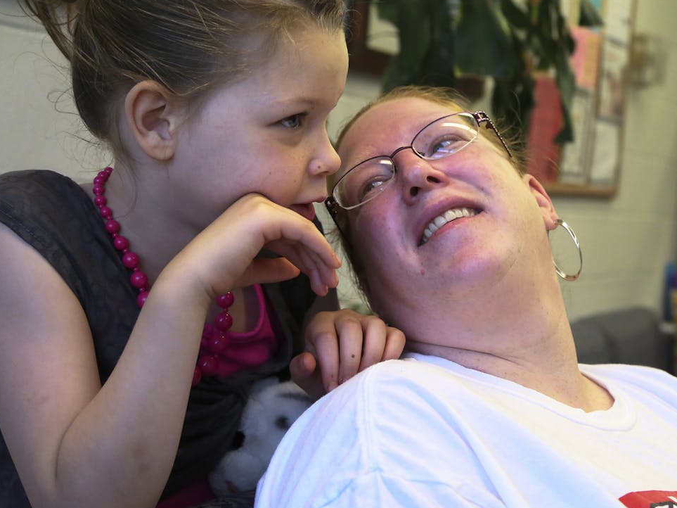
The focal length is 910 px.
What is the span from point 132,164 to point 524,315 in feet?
1.84

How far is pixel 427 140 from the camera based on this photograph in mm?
1320

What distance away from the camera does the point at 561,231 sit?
3.63m

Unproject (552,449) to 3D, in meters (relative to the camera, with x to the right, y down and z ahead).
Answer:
(0.24, 0.22, 1.01)

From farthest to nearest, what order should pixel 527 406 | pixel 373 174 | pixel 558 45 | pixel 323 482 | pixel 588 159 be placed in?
pixel 588 159, pixel 558 45, pixel 373 174, pixel 527 406, pixel 323 482

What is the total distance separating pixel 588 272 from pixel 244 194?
3.30 m

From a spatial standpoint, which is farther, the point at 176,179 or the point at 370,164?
the point at 370,164

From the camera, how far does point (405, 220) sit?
4.11 feet

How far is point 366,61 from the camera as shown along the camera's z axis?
8.34 feet

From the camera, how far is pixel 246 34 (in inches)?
41.3

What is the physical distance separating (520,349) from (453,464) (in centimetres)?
33

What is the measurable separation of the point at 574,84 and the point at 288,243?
1.43 metres

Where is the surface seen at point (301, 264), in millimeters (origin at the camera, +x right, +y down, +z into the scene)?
(-46, 12, 1132)

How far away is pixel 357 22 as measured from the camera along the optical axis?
2.45m

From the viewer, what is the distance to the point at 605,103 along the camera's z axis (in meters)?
4.12

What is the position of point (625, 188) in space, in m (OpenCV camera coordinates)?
(1.44, -0.33, 4.48)

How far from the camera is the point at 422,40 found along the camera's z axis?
2.04 meters

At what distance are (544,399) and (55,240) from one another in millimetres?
612

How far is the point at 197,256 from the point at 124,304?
0.63 feet

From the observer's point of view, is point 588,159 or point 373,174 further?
point 588,159

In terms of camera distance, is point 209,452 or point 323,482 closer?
point 323,482

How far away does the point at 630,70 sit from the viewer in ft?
14.4

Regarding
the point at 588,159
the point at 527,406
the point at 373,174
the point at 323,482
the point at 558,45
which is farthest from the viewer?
the point at 588,159
